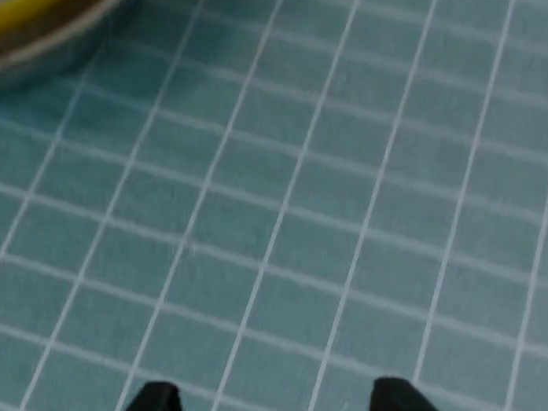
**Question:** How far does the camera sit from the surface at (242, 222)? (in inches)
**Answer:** 16.4 in

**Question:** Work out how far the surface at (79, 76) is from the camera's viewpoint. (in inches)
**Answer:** 17.8 in

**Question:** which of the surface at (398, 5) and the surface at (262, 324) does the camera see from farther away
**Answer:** the surface at (398, 5)

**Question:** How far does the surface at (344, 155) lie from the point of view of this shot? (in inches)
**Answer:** 17.1 in

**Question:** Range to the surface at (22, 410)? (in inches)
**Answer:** 14.7 in

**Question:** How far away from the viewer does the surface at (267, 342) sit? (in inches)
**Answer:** 15.4 in

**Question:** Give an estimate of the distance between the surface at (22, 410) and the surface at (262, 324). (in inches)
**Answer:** 5.4 in

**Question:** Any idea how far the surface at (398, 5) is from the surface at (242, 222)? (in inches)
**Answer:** 7.2 in

